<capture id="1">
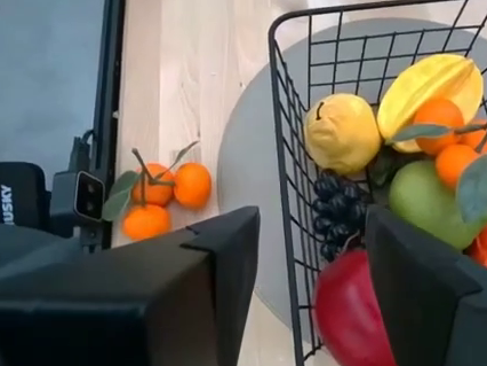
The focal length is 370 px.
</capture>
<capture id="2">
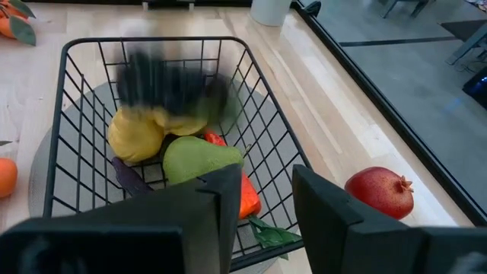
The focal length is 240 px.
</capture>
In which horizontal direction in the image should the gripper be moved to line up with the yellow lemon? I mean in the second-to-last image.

right

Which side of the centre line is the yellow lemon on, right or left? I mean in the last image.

left

